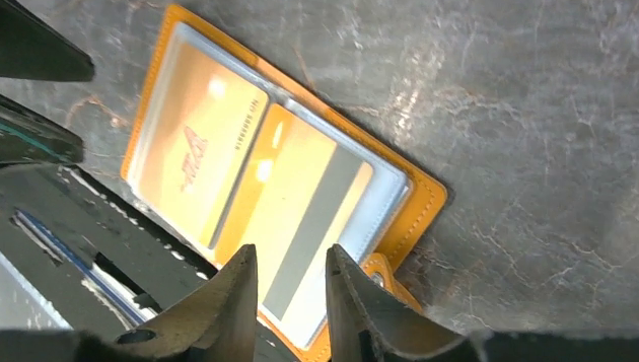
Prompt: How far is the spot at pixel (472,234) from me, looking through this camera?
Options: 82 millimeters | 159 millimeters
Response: 159 millimeters

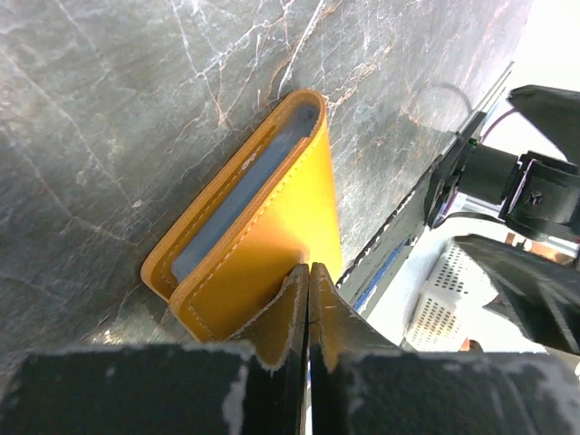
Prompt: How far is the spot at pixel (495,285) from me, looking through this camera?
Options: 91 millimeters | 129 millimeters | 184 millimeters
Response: 184 millimeters

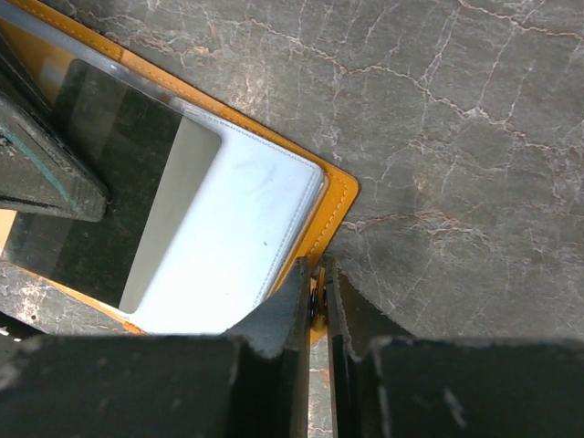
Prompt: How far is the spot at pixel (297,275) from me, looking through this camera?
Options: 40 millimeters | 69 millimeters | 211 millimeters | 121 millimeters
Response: 121 millimeters

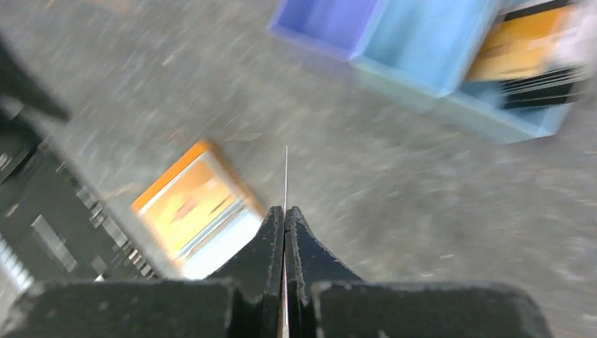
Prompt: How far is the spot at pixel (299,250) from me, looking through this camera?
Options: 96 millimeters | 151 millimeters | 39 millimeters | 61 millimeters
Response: 96 millimeters

